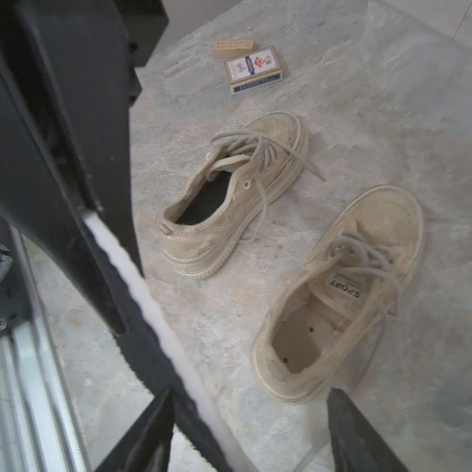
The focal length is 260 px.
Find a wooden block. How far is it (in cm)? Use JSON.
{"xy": [227, 48], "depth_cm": 48.4}
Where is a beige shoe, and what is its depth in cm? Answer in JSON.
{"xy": [251, 168], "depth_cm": 28.1}
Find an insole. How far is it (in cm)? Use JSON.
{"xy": [212, 194], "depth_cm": 31.5}
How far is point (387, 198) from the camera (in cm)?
29.5
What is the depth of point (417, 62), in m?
0.423
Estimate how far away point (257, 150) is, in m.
0.294
